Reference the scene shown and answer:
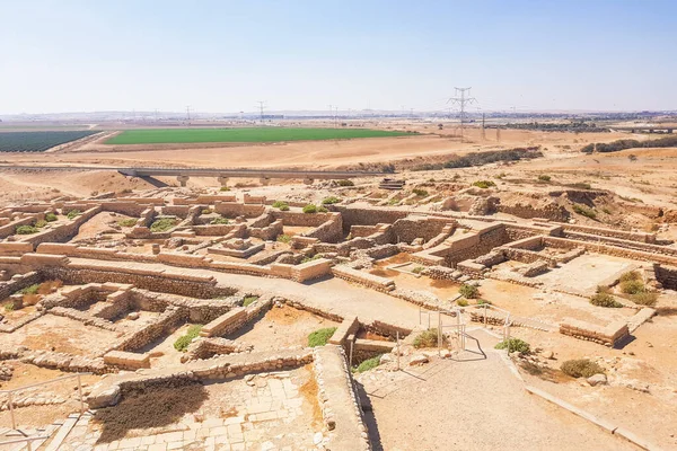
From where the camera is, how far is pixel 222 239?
24.3 metres

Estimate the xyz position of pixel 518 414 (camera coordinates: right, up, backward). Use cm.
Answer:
(317, -333, -834)

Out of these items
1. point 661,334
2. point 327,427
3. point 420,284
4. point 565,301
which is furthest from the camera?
point 420,284

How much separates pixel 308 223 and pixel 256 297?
12.1 meters

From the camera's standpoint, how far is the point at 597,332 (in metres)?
11.5

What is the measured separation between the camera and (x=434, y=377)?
31.6 feet

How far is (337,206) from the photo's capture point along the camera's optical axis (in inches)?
1145

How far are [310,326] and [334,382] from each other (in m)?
5.73

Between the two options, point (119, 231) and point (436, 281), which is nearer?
point (436, 281)

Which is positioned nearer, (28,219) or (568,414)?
(568,414)

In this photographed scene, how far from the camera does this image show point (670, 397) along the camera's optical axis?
8891 millimetres

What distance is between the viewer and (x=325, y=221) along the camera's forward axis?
27.9 meters

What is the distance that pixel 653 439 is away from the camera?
7.68 meters

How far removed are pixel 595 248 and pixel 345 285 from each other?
1146cm

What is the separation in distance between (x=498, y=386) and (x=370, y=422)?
274cm

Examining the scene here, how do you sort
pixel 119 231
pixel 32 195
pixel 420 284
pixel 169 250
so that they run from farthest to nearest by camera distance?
pixel 32 195 > pixel 119 231 > pixel 169 250 > pixel 420 284

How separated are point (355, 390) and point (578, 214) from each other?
2351 centimetres

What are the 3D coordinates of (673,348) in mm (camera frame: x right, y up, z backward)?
(7819, -2888, -11070)

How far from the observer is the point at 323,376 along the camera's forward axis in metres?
8.72

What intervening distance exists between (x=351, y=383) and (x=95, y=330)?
34.9 feet

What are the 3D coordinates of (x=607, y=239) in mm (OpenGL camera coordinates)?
(12056, -632, -21219)

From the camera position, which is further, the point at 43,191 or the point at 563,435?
the point at 43,191

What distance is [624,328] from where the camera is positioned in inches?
458
